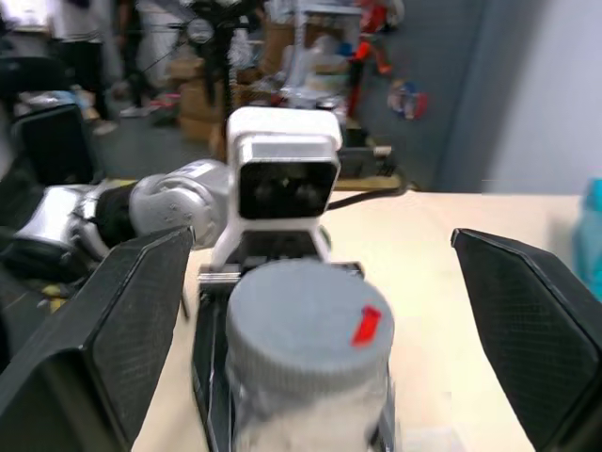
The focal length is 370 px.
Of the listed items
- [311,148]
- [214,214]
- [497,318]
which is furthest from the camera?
[214,214]

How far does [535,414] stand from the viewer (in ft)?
0.22

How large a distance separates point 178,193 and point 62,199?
11.0 centimetres

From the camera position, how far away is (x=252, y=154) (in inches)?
5.95

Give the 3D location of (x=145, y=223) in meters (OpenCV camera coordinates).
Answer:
(-0.116, 0.000, 0.283)

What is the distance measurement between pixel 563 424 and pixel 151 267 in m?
0.08

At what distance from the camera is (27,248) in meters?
0.28

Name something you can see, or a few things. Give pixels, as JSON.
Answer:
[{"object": "lid", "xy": [308, 315]}]

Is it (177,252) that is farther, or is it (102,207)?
(102,207)

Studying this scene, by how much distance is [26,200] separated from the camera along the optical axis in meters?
0.29

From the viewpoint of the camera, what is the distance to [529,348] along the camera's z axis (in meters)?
0.07

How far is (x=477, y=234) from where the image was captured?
0.09 metres

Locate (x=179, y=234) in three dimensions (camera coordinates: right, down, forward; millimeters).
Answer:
(-30, 3, 94)

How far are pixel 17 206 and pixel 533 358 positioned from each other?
1.108ft

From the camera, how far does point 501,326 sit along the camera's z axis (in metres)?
0.08

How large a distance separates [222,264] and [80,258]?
6.97 inches

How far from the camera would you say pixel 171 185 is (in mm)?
278

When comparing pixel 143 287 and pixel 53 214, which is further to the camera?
pixel 53 214
